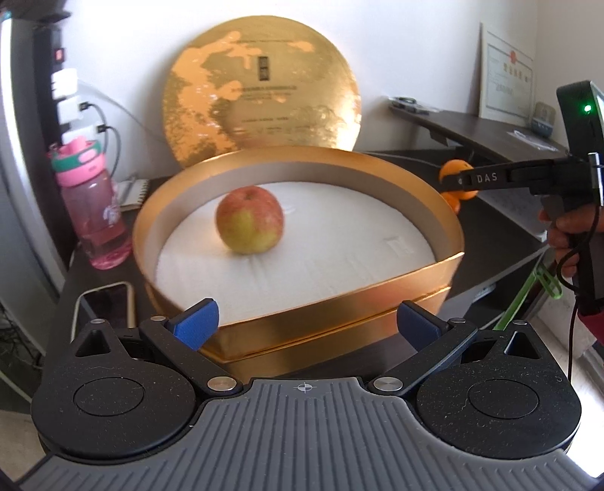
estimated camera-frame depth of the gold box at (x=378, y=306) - 8.5 inches
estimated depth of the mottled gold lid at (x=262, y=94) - 17.0 inches
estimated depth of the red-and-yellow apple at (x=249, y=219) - 11.2 inches
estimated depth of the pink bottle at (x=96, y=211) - 10.4 inches
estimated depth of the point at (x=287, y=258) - 12.7 inches
